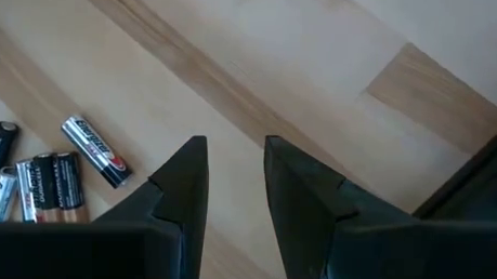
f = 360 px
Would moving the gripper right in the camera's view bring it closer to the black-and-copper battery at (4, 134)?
No

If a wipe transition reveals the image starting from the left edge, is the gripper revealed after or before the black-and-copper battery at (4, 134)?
After

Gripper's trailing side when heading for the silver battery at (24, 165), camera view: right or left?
Right

